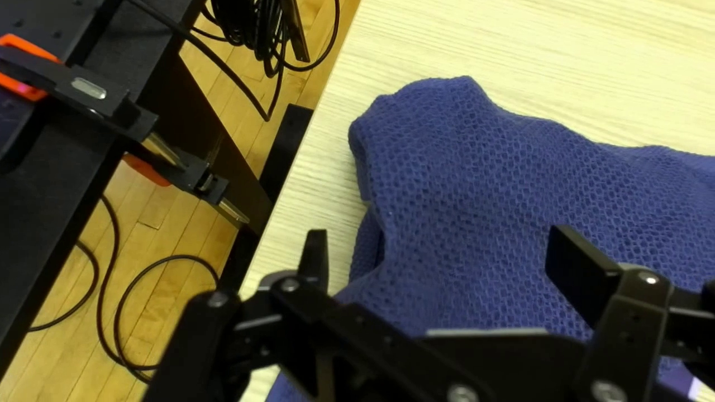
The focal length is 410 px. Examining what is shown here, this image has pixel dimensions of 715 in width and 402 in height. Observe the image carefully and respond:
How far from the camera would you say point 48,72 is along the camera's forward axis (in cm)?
20.6

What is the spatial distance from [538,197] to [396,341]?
0.155 m

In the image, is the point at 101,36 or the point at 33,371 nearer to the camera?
the point at 101,36

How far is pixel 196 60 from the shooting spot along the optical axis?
3.705 ft

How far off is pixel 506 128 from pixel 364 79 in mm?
122

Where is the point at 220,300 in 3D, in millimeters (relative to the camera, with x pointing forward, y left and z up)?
(107, 36, -26)

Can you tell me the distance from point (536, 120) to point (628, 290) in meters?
0.143

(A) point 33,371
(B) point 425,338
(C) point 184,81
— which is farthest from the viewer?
(A) point 33,371

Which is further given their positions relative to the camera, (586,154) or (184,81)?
(184,81)

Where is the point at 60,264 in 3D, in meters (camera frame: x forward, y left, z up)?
(0.237, 0.173, -0.037)

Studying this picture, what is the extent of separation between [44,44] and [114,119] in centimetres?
9.5

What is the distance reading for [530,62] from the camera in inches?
12.56

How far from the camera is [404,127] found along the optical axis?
0.693ft

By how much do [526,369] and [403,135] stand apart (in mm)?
140

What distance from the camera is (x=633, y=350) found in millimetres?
83

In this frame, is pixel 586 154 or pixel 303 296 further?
pixel 586 154

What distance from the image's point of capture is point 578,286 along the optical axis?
139 mm

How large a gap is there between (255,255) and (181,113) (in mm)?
232

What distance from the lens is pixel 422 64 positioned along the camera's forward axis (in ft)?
1.019

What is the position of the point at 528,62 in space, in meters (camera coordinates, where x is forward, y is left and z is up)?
(0.319, -0.131, 0.108)

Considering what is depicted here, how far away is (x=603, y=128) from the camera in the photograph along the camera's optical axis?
0.306 metres

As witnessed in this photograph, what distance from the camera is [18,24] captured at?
0.814ft

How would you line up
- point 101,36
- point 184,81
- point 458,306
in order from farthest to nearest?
1. point 184,81
2. point 101,36
3. point 458,306
